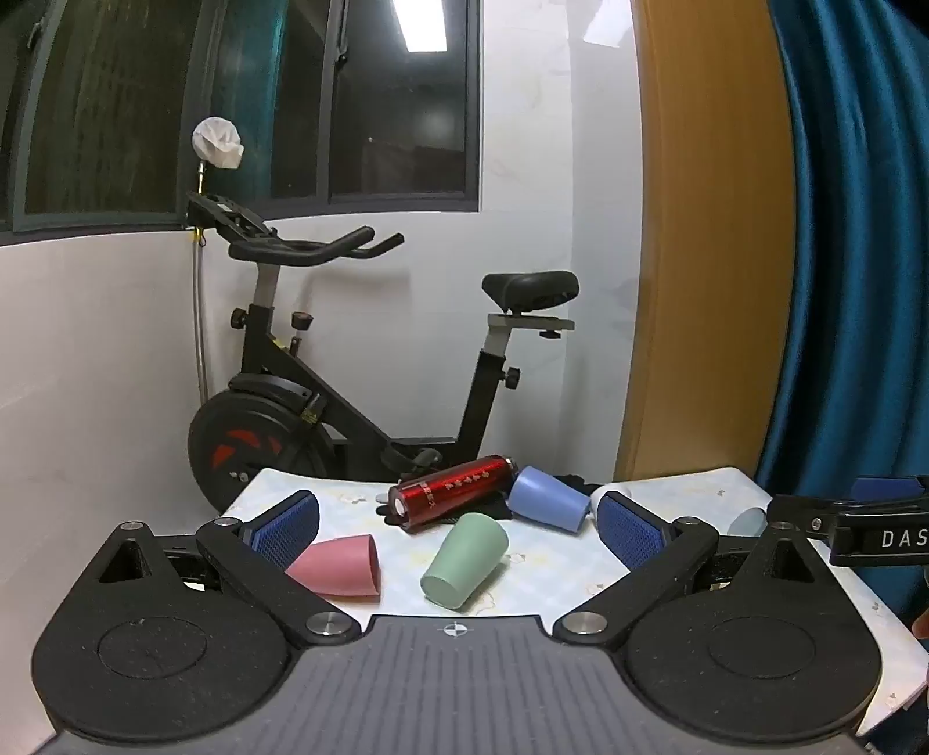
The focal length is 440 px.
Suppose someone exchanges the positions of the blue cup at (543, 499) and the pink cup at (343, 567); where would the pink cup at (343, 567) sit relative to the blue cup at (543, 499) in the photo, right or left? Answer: right
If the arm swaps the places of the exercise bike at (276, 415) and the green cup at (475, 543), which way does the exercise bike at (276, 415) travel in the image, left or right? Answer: right
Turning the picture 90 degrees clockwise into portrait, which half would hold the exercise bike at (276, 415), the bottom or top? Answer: top
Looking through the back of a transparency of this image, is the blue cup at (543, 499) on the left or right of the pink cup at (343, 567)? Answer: left
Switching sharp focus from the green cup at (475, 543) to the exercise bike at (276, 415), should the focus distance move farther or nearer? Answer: farther
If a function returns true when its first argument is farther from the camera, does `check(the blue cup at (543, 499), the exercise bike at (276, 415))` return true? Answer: no
